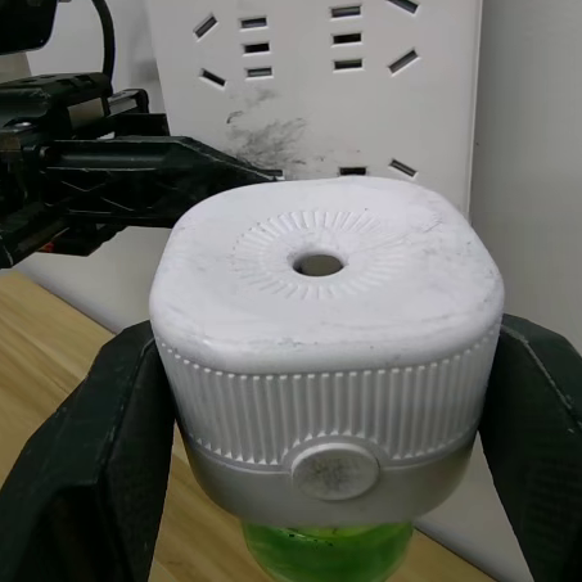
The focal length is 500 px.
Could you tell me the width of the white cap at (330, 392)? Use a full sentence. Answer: For the white cap at (330, 392), the width is 5.0 centimetres.
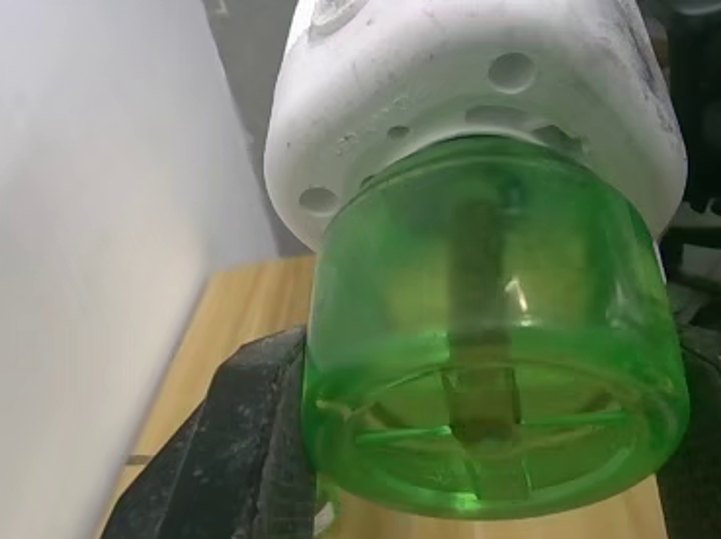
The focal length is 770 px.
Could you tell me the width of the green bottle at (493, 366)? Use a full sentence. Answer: For the green bottle at (493, 366), the width is 3.7 centimetres.
